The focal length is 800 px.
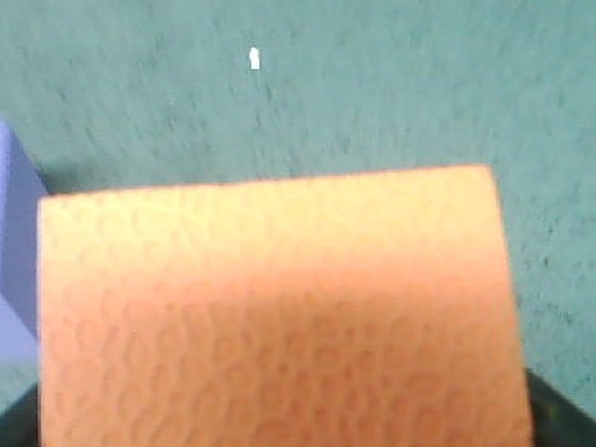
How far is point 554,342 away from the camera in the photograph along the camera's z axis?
278 mm

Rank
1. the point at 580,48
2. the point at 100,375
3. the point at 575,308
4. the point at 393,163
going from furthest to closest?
the point at 580,48 → the point at 393,163 → the point at 575,308 → the point at 100,375

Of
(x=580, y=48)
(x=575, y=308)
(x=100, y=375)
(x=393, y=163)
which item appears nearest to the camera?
(x=100, y=375)

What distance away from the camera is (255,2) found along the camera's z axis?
14.09 inches

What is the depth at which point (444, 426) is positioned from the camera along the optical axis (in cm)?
9.2

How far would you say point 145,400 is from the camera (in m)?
0.090

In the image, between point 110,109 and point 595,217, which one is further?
point 110,109

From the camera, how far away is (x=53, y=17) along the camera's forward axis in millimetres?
356

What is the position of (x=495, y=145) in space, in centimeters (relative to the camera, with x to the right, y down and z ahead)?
(7.7, -3.0, 31.8)

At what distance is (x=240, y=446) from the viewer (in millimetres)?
89

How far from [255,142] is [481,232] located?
0.231 metres

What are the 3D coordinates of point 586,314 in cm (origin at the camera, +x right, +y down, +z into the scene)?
(10.0, 3.2, 28.2)

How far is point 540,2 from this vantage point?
1.154ft

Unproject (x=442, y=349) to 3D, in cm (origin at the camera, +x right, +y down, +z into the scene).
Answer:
(1.7, 1.5, 9.4)

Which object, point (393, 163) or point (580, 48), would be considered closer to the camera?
point (393, 163)

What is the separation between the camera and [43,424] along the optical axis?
0.296 ft

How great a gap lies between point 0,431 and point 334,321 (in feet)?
0.133

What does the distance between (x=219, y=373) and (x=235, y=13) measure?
0.286 meters

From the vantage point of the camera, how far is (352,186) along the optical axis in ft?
0.320

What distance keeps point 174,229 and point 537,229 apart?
22.8 cm

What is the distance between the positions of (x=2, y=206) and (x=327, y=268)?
0.578ft

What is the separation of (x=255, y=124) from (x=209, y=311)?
0.239 metres

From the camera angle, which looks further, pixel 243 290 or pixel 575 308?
pixel 575 308
